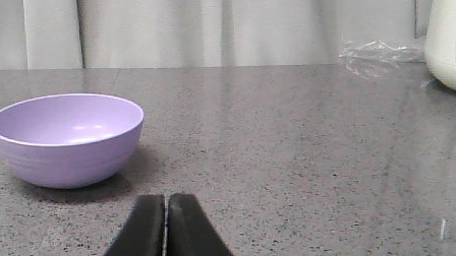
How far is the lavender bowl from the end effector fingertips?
About 0.277 meters.
